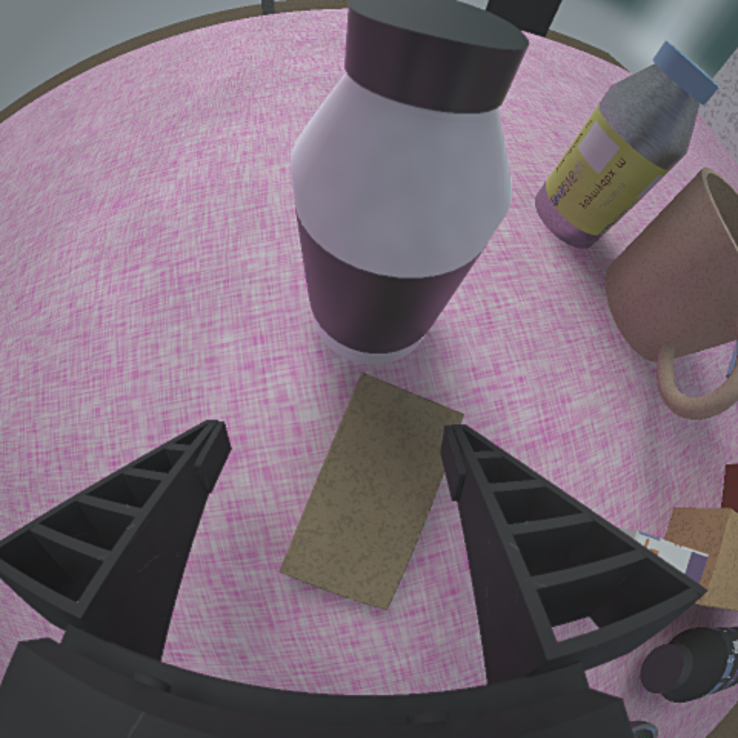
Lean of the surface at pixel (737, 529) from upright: 90 deg
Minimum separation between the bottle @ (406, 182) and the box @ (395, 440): 0.7 cm
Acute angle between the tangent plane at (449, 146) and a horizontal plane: 61 deg
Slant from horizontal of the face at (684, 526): 90 deg
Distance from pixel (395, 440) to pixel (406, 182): 8.9 cm
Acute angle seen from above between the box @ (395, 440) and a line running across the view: 68 deg
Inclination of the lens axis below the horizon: 74 deg
